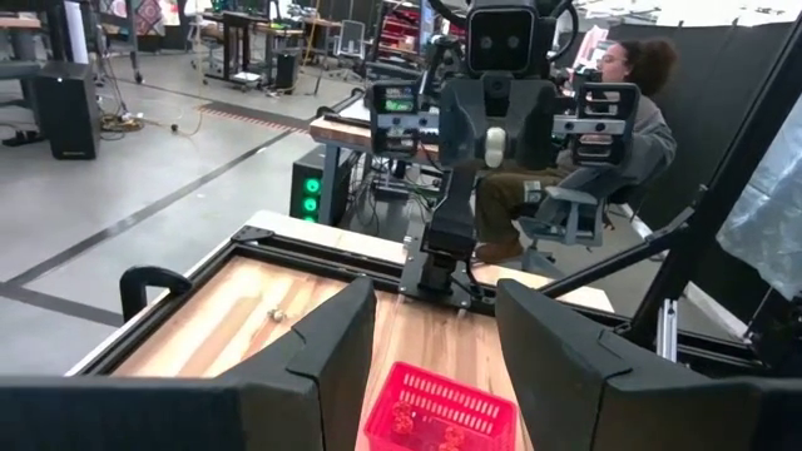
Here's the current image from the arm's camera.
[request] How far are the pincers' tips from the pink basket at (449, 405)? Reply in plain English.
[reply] Straight-line range from the fingertips to the pink basket at (449, 405): 432 mm.
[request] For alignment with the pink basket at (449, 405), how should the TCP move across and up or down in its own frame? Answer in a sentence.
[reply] Aligning the claw with the pink basket at (449, 405) in the end effector's frame takes 44 mm right and 314 mm down.
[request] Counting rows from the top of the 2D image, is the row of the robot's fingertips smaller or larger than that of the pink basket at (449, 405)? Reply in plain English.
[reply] The row number is smaller for the robot's fingertips.
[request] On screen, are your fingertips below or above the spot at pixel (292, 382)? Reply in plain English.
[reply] In the 2D image, the fingertips are above the spot at pixel (292, 382).
